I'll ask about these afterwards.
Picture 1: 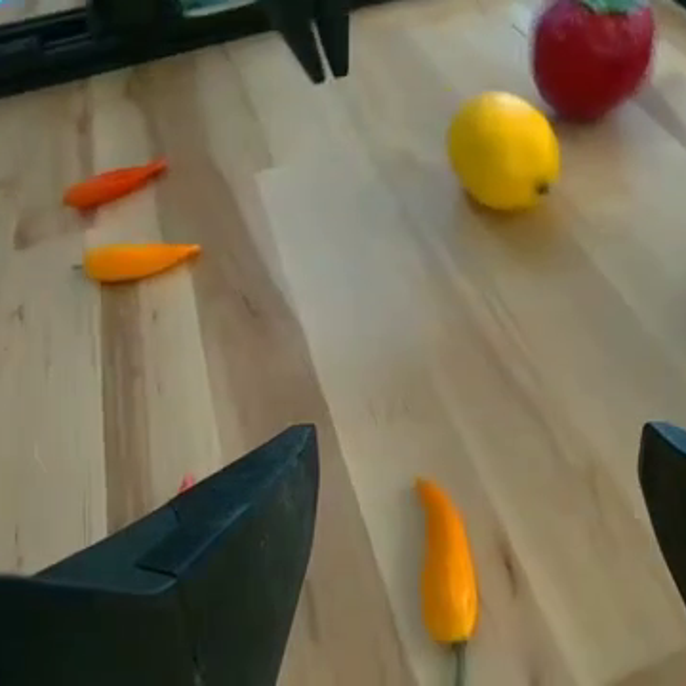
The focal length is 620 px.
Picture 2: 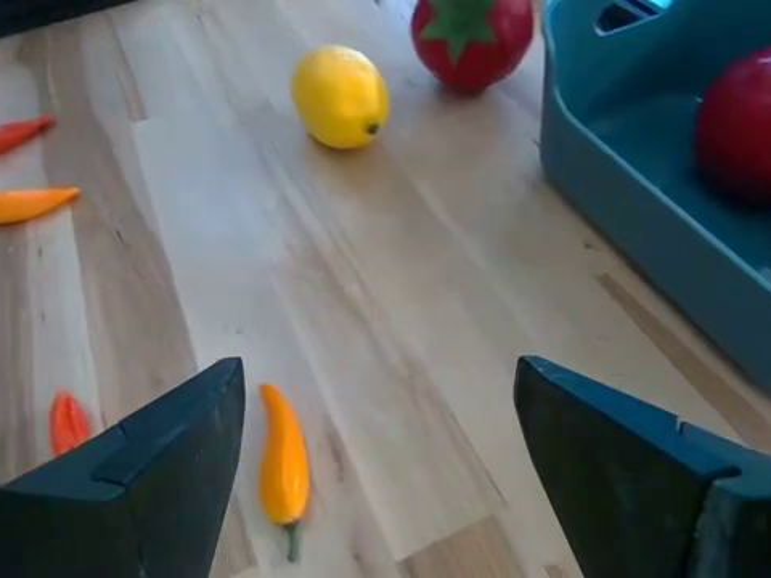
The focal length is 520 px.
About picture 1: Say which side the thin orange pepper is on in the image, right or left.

Right

